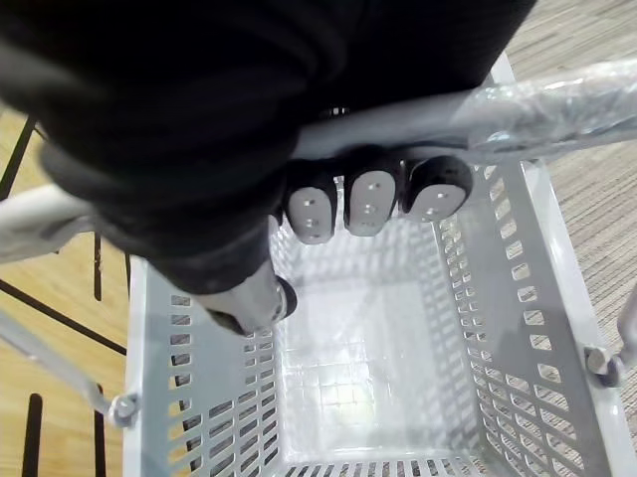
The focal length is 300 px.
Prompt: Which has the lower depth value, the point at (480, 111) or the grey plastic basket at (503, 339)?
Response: point at (480, 111)

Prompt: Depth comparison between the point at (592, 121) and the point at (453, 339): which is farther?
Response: point at (453, 339)

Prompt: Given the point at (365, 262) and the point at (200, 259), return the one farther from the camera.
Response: point at (365, 262)

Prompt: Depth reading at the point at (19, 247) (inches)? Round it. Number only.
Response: 4

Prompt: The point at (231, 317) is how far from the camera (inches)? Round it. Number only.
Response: 4

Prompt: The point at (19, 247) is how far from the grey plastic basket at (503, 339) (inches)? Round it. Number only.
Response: 11

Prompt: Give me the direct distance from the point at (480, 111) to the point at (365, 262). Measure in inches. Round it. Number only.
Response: 12

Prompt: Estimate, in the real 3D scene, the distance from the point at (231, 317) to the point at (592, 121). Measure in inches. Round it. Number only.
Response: 4

